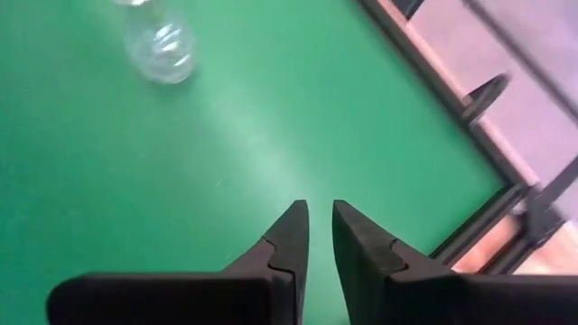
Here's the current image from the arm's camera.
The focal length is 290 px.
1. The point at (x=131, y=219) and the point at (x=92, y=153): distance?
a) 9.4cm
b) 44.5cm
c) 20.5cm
a
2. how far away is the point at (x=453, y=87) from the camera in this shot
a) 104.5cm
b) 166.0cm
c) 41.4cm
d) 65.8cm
c
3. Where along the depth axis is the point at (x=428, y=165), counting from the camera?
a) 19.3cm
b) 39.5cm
b
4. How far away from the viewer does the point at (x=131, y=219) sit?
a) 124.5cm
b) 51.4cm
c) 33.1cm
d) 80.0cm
c
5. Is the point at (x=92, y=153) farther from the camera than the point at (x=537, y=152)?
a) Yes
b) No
b
